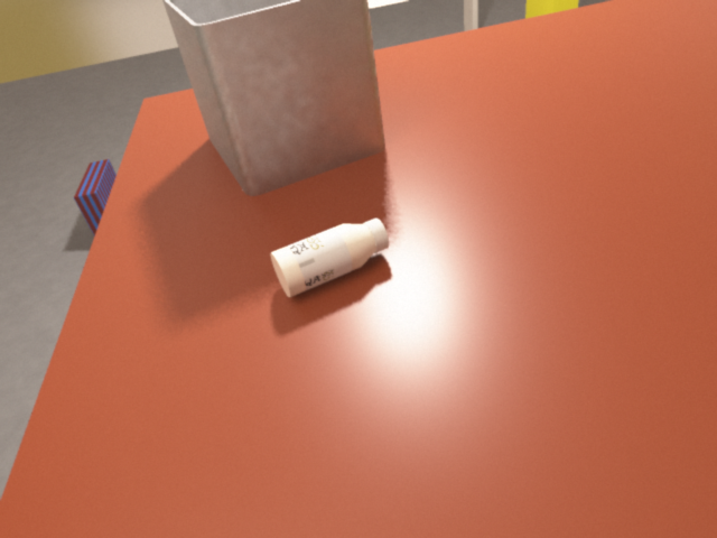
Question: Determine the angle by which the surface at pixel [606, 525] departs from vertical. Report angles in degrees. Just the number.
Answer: 90

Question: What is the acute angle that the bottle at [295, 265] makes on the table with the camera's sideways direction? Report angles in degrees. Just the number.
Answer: 27

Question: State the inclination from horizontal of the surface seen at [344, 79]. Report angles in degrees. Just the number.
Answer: 90

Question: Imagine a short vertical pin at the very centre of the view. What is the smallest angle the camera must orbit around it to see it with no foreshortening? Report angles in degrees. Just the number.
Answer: 38

